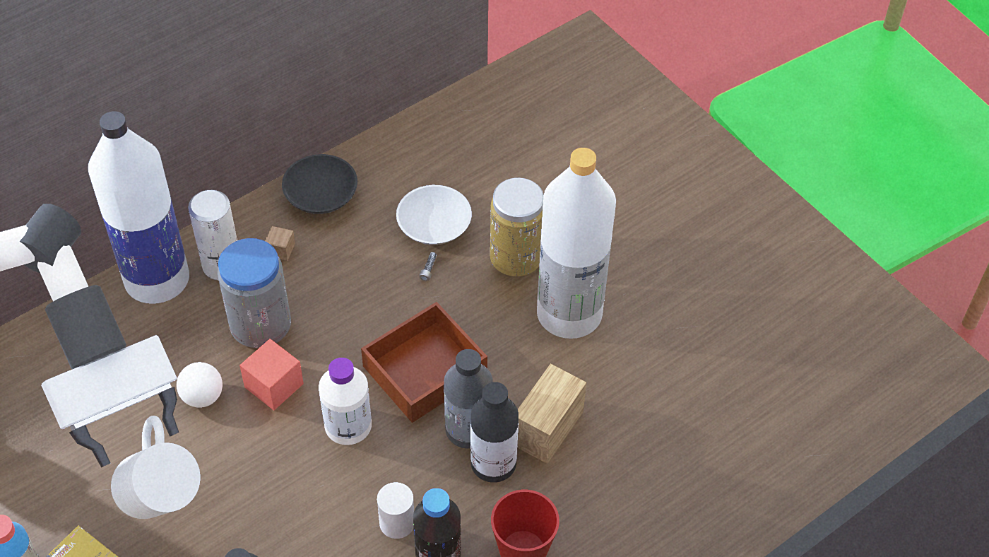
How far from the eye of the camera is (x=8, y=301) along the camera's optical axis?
7.822 ft

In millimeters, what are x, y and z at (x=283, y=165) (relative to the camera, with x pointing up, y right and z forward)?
(195, -363, 2592)

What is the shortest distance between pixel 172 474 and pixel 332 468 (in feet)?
0.874

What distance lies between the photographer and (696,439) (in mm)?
1893

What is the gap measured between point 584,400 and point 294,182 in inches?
21.33

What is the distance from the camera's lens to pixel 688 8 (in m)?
3.359

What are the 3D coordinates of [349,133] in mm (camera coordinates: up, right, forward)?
(254, -256, 2649)

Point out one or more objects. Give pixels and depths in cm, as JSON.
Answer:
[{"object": "mug", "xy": [155, 476], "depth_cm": 163.5}, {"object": "tray", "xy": [417, 360], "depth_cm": 195.5}]

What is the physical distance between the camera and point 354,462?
186.7 centimetres

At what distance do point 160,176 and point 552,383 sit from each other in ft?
1.794

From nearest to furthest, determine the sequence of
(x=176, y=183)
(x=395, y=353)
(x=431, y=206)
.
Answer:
(x=395, y=353) → (x=431, y=206) → (x=176, y=183)

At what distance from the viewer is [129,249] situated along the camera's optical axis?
1.915 m

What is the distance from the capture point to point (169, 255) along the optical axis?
195.1 cm

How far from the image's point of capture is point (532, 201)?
1949 millimetres

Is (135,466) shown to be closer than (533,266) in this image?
Yes

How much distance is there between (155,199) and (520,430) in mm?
534

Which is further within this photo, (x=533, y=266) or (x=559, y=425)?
(x=533, y=266)

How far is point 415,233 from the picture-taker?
6.812 ft
